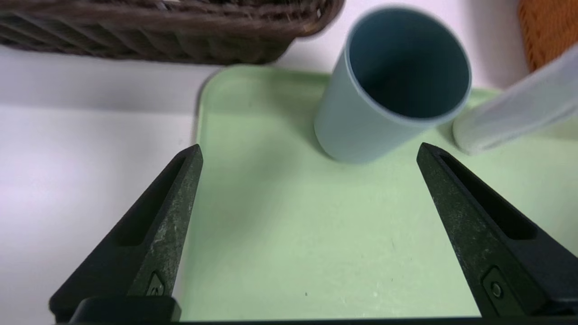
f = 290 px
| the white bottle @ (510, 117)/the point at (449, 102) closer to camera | point at (449, 102) |
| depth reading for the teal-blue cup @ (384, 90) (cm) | 23 |
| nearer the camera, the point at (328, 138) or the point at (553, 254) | point at (553, 254) |
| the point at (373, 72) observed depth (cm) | 22 |
